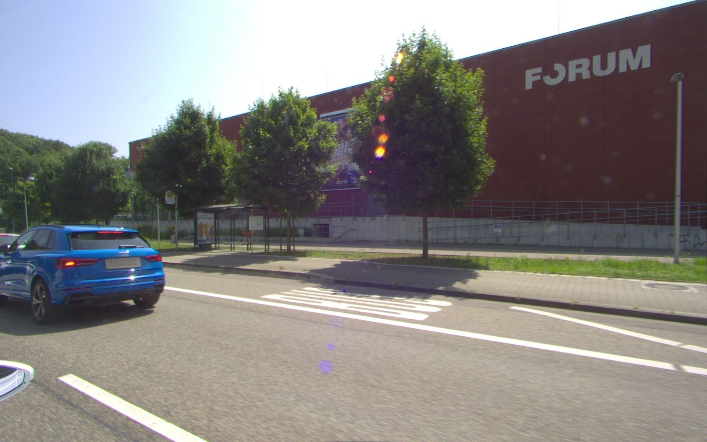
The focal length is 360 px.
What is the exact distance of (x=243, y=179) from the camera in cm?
1644

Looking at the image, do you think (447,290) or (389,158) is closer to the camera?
(447,290)

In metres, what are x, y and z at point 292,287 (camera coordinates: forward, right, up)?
(9.83, -1.68, -1.55)

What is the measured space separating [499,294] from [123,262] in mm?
7557

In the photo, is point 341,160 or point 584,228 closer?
point 584,228

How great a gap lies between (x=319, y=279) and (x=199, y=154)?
13868mm

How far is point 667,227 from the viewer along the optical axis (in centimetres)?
1780

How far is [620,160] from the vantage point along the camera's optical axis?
66.0 feet

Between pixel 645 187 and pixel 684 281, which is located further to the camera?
pixel 645 187

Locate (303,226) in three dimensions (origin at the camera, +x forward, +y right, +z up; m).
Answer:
(30.38, -4.22, 0.07)

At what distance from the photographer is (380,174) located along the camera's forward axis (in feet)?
42.5

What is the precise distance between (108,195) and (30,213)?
1216 inches

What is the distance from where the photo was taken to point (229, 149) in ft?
72.1

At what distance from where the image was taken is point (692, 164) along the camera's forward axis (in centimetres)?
1851

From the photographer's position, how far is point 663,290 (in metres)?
8.04

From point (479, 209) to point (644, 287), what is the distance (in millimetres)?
16232

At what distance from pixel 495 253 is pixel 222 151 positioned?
15.9 m

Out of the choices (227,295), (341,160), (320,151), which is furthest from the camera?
(341,160)

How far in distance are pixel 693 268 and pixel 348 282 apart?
9661 millimetres

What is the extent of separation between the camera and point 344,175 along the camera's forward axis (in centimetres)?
3020

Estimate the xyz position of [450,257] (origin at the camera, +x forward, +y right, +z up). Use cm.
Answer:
(1476, 394, -116)

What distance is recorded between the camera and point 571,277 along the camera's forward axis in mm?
9660

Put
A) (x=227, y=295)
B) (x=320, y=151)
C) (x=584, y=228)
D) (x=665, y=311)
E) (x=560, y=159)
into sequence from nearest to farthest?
(x=665, y=311)
(x=227, y=295)
(x=320, y=151)
(x=584, y=228)
(x=560, y=159)
